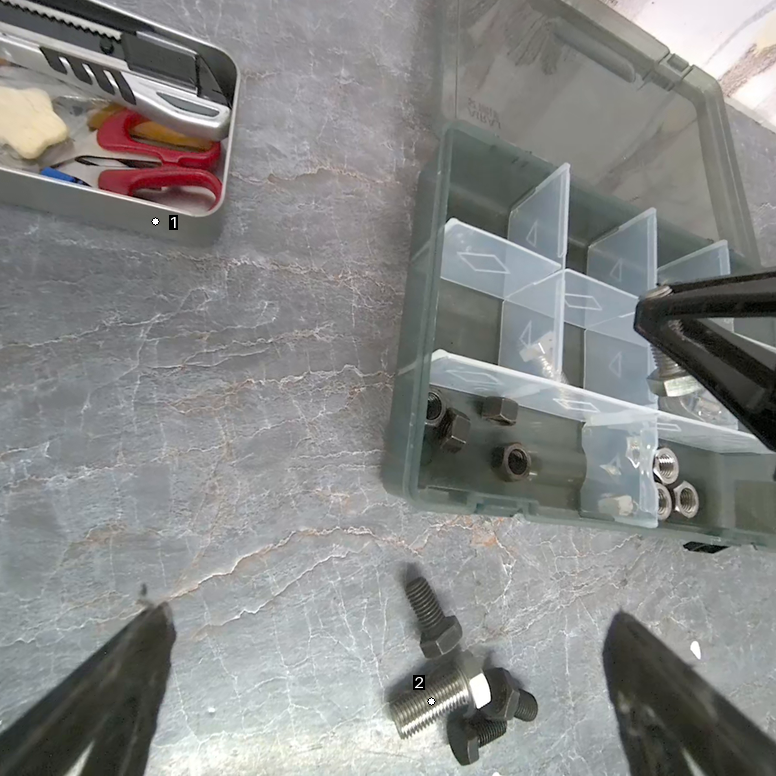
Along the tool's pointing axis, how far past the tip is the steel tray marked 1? 14.6 centimeters
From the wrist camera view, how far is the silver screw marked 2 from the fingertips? 15.9 centimeters
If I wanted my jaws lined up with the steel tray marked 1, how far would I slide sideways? 10.4 centimeters left
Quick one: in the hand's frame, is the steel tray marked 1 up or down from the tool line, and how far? 6.1 centimeters up
